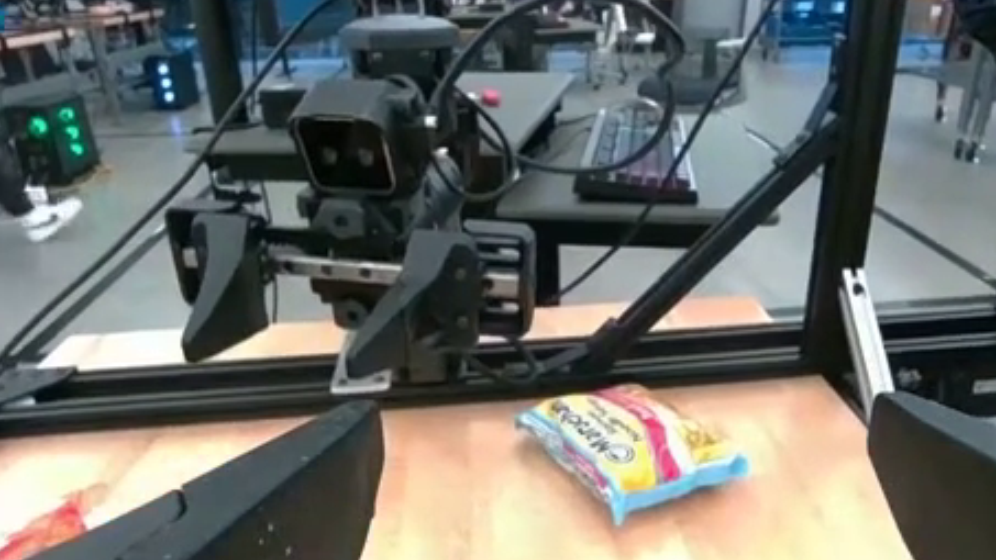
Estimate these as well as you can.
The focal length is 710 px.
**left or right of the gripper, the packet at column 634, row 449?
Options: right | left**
right

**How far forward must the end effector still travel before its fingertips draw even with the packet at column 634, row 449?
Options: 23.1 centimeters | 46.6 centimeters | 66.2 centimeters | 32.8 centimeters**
32.8 centimeters

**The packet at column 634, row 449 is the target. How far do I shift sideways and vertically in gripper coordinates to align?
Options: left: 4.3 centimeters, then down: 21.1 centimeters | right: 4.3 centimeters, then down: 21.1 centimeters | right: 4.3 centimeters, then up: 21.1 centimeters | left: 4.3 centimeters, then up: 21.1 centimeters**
right: 4.3 centimeters, then down: 21.1 centimeters

